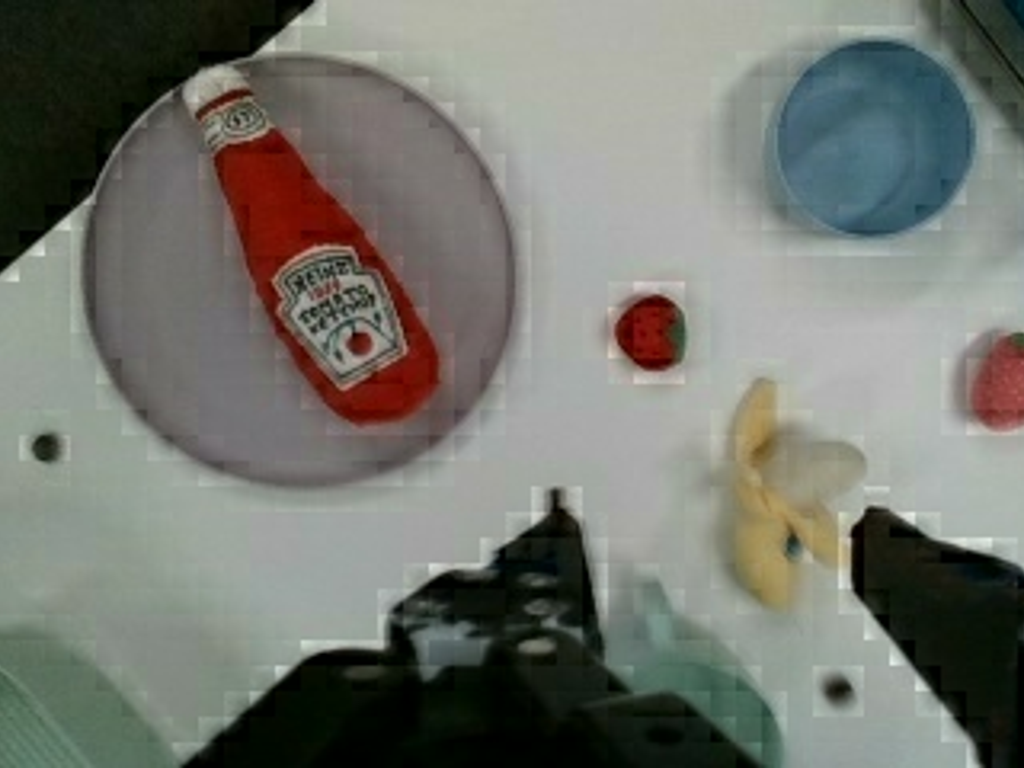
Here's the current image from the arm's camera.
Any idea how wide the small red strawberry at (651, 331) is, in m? 0.040 m
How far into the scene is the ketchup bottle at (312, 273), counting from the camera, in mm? 523 mm
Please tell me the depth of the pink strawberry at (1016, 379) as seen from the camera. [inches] 22.8 in
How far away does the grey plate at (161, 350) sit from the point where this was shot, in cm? 57.2 cm
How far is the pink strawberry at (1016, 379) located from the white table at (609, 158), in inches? 10.7 in
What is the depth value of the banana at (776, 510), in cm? 57.8 cm
